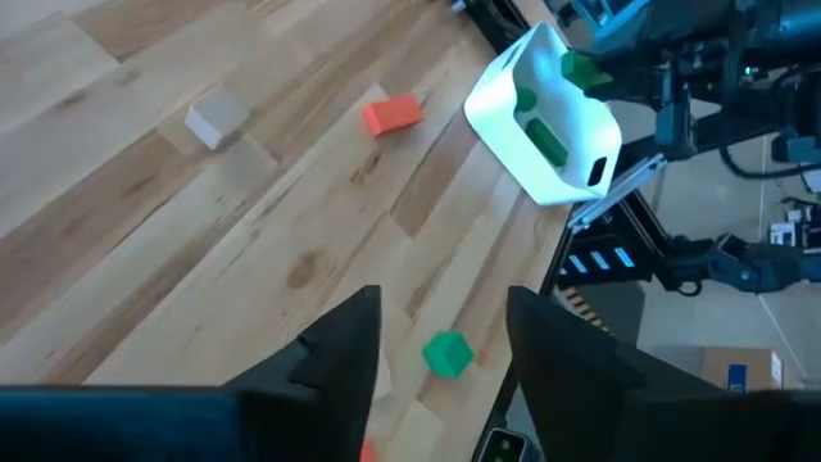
(1) Along the gripper's pointing direction, how far is the fingertip plane from the plain cube located at [218, 113]?
Solution: 21.4 cm
(2) What side-to-side motion aligns the claw with the plain cube located at [218, 113]?
Solution: left by 15.1 cm
